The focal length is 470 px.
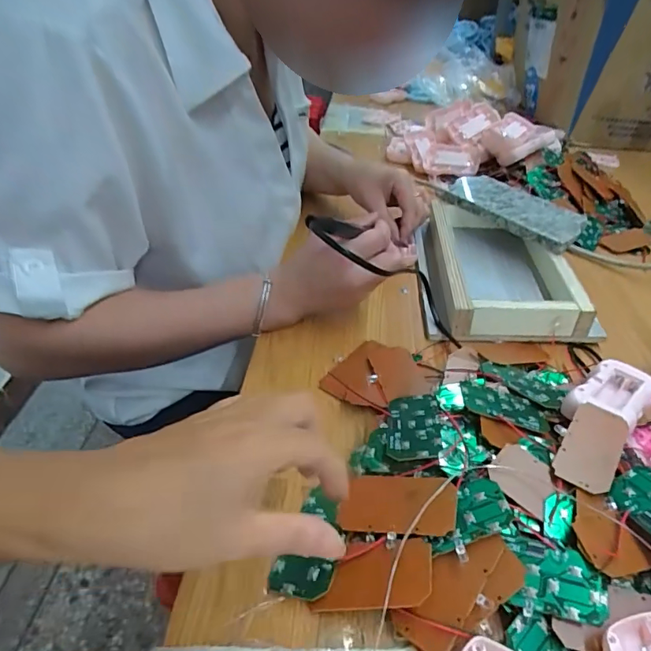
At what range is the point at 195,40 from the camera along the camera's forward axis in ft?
1.346

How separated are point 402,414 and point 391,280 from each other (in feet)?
0.697

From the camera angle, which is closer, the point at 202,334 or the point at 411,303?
the point at 202,334

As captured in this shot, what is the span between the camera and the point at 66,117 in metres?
0.364

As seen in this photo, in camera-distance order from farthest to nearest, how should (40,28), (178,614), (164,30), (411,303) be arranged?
(411,303) → (164,30) → (40,28) → (178,614)

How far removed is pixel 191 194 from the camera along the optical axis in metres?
0.455

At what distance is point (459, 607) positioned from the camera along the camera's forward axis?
0.238 m

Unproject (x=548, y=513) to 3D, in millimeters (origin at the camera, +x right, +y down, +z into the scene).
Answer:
(142, 120, 270)

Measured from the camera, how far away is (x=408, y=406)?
13.96 inches

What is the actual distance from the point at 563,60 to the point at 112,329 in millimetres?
1059

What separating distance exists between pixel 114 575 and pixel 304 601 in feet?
3.140

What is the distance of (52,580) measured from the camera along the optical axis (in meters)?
1.039

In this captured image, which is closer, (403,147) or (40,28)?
(40,28)

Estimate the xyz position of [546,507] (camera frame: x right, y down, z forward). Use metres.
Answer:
(0.142, 0.117, 0.273)

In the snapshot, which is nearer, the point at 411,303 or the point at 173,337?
the point at 173,337

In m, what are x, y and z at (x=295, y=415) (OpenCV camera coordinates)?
(-0.013, 0.048, 0.249)

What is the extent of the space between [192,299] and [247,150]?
156 millimetres

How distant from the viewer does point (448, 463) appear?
0.298 m

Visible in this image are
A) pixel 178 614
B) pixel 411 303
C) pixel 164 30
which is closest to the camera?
pixel 178 614

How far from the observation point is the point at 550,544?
25.0 cm

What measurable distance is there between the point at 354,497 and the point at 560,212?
1.505 feet

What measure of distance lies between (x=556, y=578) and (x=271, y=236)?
42.4 centimetres

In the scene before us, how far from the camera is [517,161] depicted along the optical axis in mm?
732
